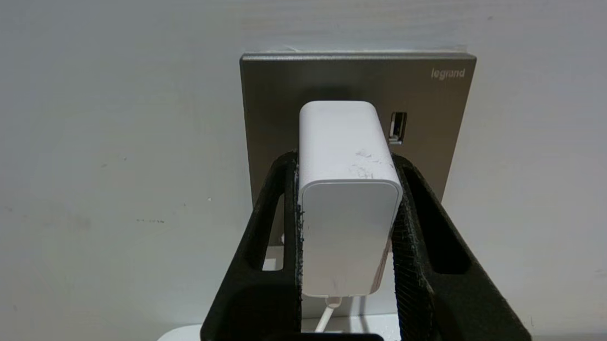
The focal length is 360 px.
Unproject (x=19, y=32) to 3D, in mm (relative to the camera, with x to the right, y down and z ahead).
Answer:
(-104, -50, 133)

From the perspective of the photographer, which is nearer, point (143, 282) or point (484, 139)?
point (484, 139)

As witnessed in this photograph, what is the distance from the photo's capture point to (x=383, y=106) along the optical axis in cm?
14.3

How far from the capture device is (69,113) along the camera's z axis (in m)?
0.15

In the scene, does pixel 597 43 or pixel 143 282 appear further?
pixel 143 282

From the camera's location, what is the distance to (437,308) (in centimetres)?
7.7

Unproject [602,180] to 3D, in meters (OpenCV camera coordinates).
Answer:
(0.151, 0.005, 0.173)

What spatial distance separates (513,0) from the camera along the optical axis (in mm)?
131

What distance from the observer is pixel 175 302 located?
0.21 m

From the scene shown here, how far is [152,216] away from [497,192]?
0.17 metres

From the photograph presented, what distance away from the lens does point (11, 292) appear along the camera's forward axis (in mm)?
197

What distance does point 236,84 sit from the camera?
0.473 feet

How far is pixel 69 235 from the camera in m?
0.18

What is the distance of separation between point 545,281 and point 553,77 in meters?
0.13

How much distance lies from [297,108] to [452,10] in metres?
0.07

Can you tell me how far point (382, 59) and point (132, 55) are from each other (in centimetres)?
9.5
